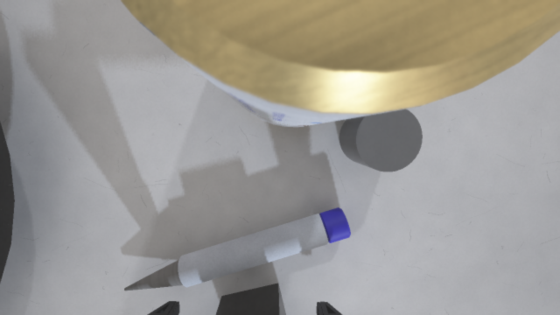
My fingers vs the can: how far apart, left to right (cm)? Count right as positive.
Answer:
2.3
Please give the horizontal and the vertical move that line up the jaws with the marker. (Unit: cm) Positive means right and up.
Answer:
0.2, 3.2
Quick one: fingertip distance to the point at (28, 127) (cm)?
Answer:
14.9
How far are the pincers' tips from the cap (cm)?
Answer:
10.8
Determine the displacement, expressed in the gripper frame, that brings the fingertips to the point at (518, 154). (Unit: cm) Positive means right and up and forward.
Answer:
14.9, 7.9, 1.4
